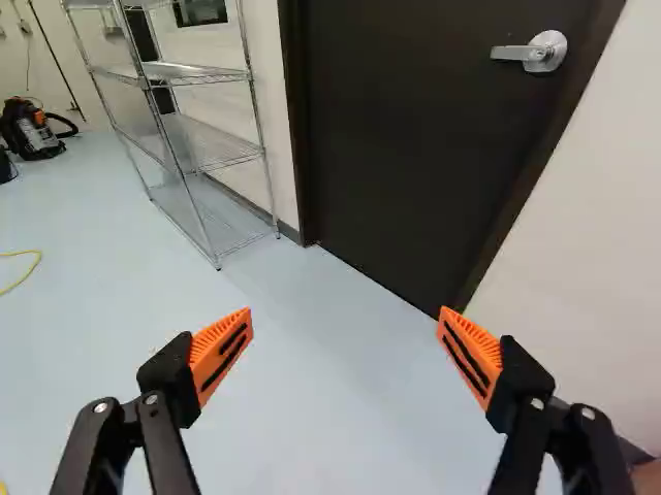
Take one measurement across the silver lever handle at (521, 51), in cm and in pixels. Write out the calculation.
Real size ~ 14.6 cm
Edges: (491, 51), (566, 51)
Size in pixels = 566 - 491 = 75 px
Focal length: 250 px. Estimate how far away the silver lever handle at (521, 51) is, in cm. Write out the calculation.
Depth = focal length * real size / size in pixels = 250 * 14.6 / 75 = 48.7 cm
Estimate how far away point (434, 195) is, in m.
0.841
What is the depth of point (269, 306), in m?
1.148
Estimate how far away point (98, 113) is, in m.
3.127
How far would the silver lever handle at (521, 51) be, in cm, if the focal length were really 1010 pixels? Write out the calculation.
Depth = focal length * real size / size in pixels = 1010 * 14.6 / 75 = 196.6 cm
